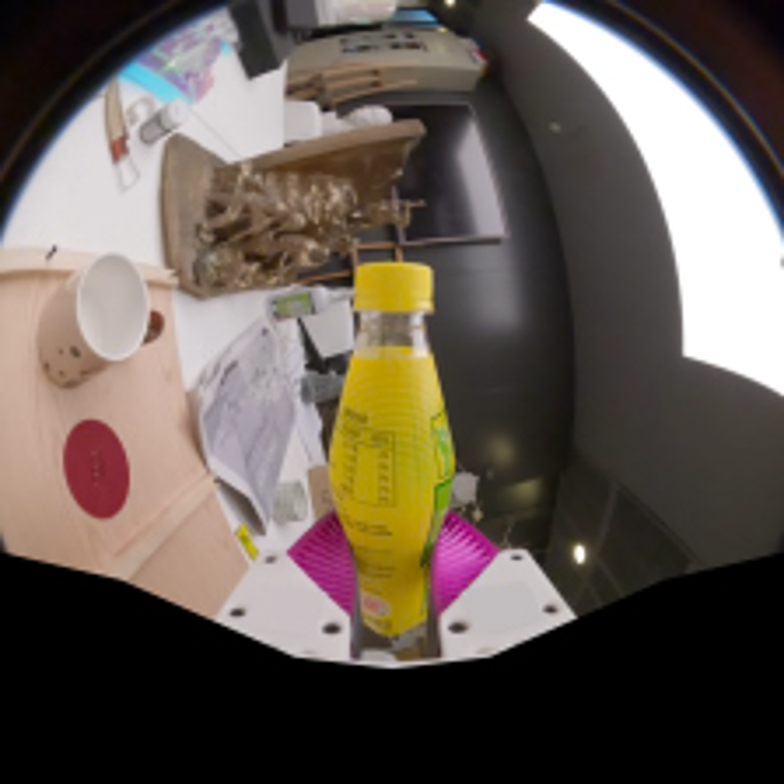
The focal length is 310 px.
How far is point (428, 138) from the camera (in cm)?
190.1
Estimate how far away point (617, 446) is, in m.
1.957
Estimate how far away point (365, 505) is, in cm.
10.3
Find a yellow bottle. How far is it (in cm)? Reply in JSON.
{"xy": [390, 453], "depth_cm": 9.9}
